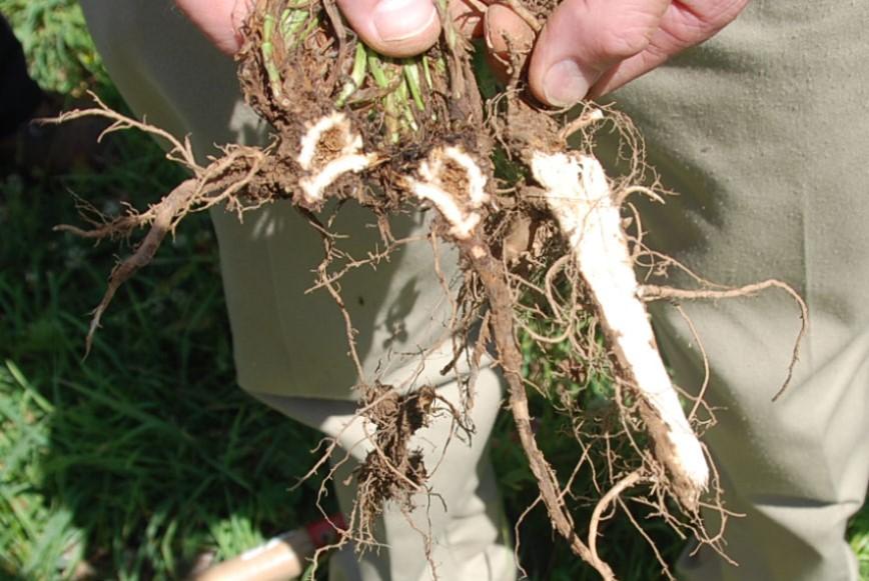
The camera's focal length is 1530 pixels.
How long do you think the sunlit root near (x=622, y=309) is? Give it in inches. It's about 4.3 inches long.
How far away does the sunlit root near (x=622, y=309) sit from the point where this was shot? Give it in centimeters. 43.6 centimeters.
